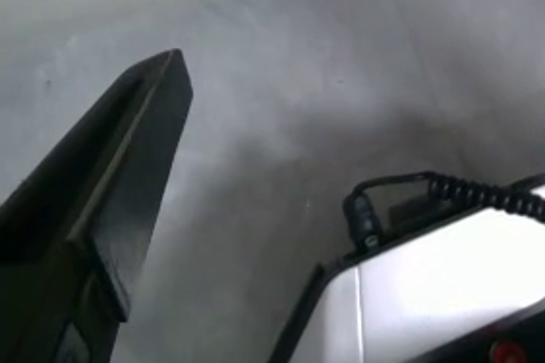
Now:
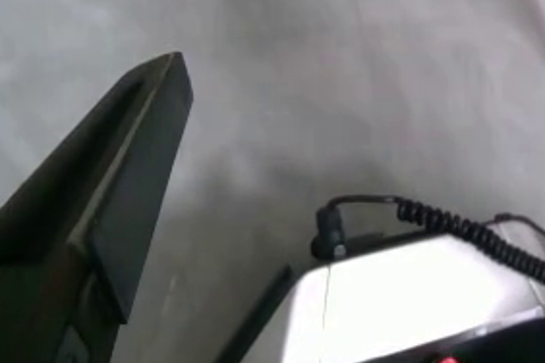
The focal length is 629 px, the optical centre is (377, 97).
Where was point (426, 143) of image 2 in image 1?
hidden
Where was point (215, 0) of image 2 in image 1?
[281, 135]
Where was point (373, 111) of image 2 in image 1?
hidden
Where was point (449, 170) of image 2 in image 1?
out of view
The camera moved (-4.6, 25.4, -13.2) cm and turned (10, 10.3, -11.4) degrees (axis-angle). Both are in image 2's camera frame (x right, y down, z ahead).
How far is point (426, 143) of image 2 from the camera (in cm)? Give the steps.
Match in image 1: hidden, so can't triangulate
Depth ≈ 84.8 cm
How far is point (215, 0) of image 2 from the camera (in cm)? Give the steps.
Match in image 1: (281, 135)
Lens distortion: small
Corrected for the turn = (281, 135) rotated by (-10, -10.3, 11.4) degrees = (140, 218)
Disparity in y = 218 − 0 = 218 px
Pixels from centre = 218 − 97 = 121 px
Depth = (focal length × move down − pixels from centre × move ahead) ÷ disparity = (629 × 25.4 − 121 × (-13.2)) ÷ 218 = (15976.6 − (-1597.2)) ÷ 218 = 17573.8 ÷ 218 = 80.6 cm
